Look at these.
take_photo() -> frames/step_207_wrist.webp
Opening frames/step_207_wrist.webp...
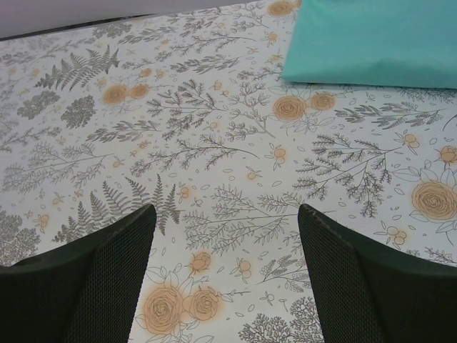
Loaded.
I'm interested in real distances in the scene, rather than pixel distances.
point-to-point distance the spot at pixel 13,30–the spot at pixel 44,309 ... 75 centimeters
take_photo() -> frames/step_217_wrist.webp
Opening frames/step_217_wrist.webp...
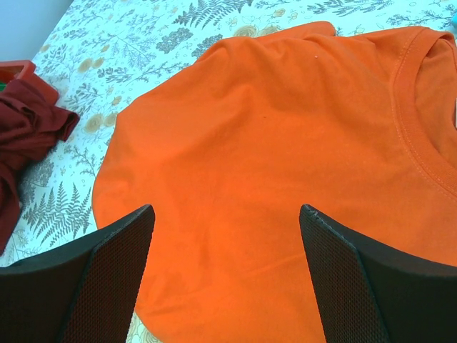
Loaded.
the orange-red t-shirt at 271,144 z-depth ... 31 centimeters
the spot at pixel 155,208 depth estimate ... 31 centimeters
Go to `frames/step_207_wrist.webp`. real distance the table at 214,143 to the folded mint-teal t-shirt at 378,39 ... 23 centimeters
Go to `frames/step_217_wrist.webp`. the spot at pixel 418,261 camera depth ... 8 centimeters
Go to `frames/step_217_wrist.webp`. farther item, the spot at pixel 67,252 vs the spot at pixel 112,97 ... the spot at pixel 112,97
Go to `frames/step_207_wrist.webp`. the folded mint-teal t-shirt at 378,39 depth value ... 33 centimeters
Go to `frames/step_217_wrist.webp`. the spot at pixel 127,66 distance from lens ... 51 centimeters
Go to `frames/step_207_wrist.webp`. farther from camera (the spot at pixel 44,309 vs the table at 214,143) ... the table at 214,143
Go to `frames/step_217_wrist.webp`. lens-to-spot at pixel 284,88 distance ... 32 centimeters
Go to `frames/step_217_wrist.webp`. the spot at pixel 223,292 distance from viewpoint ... 27 centimeters
